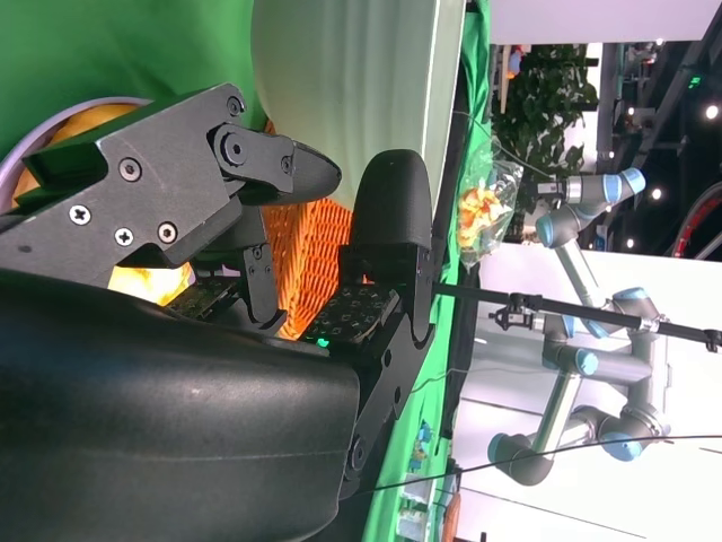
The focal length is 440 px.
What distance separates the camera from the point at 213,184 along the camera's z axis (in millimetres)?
102

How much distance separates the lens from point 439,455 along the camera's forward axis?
1.30 metres

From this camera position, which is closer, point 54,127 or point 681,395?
point 54,127

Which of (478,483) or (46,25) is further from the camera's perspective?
(478,483)

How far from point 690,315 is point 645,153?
4366mm

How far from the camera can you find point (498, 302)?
91.2 cm

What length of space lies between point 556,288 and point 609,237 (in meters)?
4.17

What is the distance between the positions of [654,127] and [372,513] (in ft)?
19.60

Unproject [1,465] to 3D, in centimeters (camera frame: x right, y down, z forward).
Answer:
(-4.6, 2.4, 5.4)

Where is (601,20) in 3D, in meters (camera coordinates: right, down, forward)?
(1.323, -1.410, 2.448)

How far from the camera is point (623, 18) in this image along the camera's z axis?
240.8 cm

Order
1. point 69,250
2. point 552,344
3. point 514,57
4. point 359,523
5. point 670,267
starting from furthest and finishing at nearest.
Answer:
point 514,57 > point 670,267 > point 552,344 > point 359,523 > point 69,250

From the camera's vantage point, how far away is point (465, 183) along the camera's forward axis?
1.07 meters

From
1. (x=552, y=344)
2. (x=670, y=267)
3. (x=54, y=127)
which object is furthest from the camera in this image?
(x=670, y=267)

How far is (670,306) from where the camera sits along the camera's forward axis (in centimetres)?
181.6

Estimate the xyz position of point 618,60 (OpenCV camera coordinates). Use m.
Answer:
(2.890, -2.417, 4.989)

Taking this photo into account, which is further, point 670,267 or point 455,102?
point 670,267

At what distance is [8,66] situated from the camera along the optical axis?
0.668ft

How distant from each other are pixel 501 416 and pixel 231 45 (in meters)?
1.95

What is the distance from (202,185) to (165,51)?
0.25 m

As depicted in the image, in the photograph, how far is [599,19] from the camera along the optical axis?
2.44m

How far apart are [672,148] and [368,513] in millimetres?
6019

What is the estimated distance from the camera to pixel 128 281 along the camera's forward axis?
0.880ft
